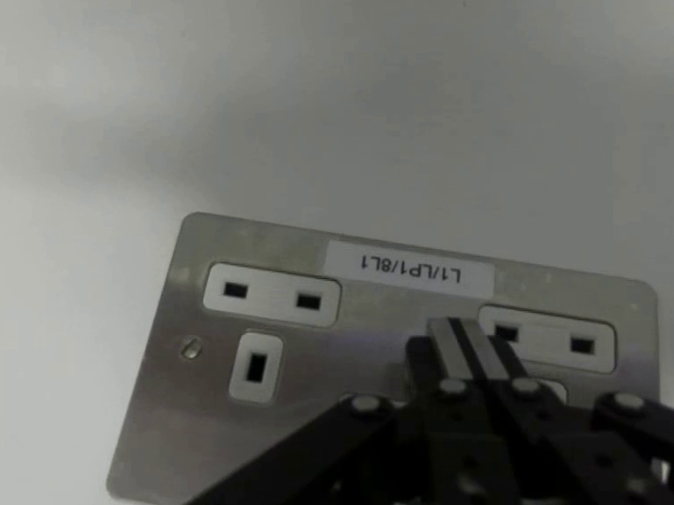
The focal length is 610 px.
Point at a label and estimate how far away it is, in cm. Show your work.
Pixel: (373, 264)
Edges: (326, 257), (493, 282)
Size in the image = √((493 − 326)² + (282 − 257)²) = 169 px
Physical size ≈ 5.1 cm
Distance = focal length × physical size ÷ size in the image = 610 × 5.1 ÷ 169 = 18.4 cm
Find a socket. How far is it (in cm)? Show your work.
Pixel: (553, 339)
Edges: (543, 363), (551, 314)
Size in the image = √((551 − 543)² + (363 − 314)²) = 50 px
Physical size ≈ 1.5 cm
Distance = focal length × physical size ÷ size in the image = 610 × 1.5 ÷ 50 = 18.3 cm
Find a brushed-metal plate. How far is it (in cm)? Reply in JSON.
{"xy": [191, 434], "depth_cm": 16.5}
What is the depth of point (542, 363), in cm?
17.3
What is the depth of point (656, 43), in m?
0.220
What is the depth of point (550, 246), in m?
0.190
